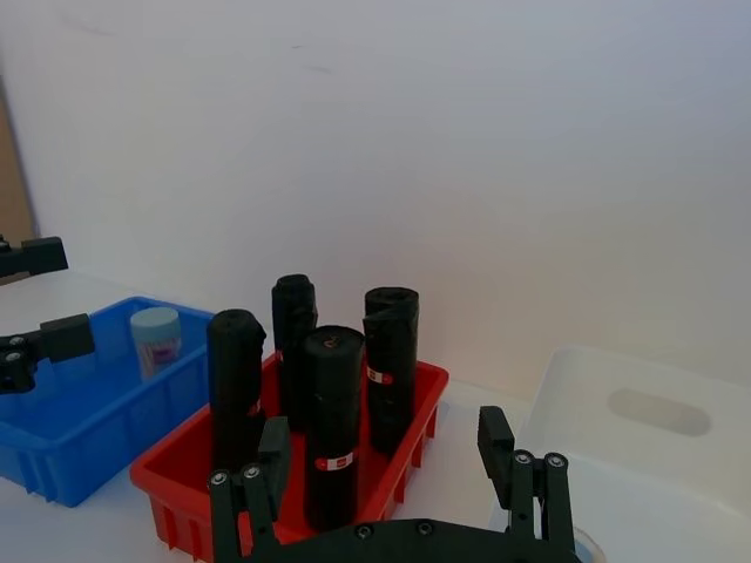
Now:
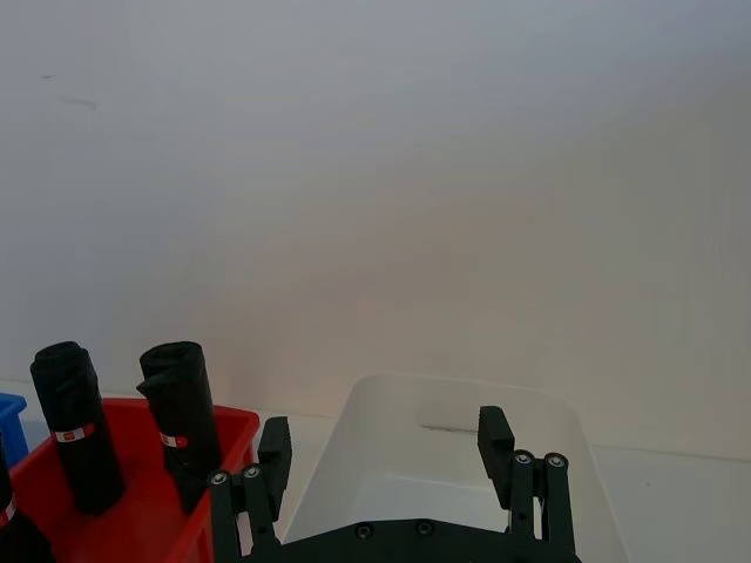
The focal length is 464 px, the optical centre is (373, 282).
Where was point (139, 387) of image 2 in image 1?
[364, 320]
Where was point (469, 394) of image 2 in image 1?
[680, 386]
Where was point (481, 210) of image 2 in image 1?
[717, 193]
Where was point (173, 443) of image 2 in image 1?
[379, 380]
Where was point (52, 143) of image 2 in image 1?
[290, 107]
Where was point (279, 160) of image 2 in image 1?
[498, 129]
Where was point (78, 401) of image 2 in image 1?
[304, 327]
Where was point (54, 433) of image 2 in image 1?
[278, 351]
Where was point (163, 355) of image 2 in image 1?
[385, 296]
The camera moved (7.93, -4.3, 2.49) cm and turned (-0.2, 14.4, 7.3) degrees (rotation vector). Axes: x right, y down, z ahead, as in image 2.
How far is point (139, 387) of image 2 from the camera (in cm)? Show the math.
In image 1: (364, 320)
Lens distortion: small
Corrected for the turn = (364, 320) rotated by (0.2, -14.4, -7.3) degrees = (250, 328)
Parallax in x = 250 - 139 = 111 px
Pixels from centre = 250 - 373 = -123 px
Depth = (focal length × move right - pixels from centre × move ahead) / parallax = (464 × 7.93 - (-123) × 2.49) / 111 = (3679.52 - (-306.27)) / 111 = 3985.79 / 111 = 35.9 cm
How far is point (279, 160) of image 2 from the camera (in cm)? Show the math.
In image 1: (498, 129)
Lens distortion: small
Corrected for the turn = (498, 129) rotated by (0.2, -14.4, -7.3) degrees = (359, 125)
Parallax in x = 359 - 279 = 80 px
Pixels from centre = 359 - 373 = -14 px
Depth = (focal length × move right - pixels from centre × move ahead) / parallax = (464 × 7.93 - (-14) × 2.49) / 80 = (3679.52 - (-34.86)) / 80 = 3714.38 / 80 = 46.4 cm
